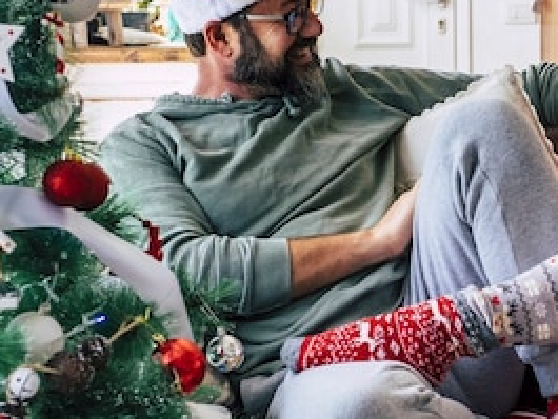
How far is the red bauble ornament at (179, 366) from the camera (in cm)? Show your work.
Edge pixels: (168, 338), (201, 385)
Real size ~ 6.0 cm
Size in the image = sqrt((201 - 168)**2 + (385 - 338)**2) = 57 px
Focal length ~ 1700 px
Distance = focal length * real size / size in the image = 1700 * 6.0 / 57 = 178.9 cm
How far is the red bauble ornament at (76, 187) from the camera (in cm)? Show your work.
Edge pixels: (41, 184), (110, 184)
Real size ~ 7.0 cm
Size in the image = 110 - 41 = 69 px
Distance = focal length * real size / size in the image = 1700 * 7.0 / 69 = 172.5 cm
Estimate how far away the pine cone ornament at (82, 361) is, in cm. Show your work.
Edge pixels: (49, 385), (110, 344)
Real size ~ 7.2 cm
Size in the image = sqrt((110 - 49)**2 + (385 - 344)**2) = 73 px
Distance = focal length * real size / size in the image = 1700 * 7.2 / 73 = 167.7 cm
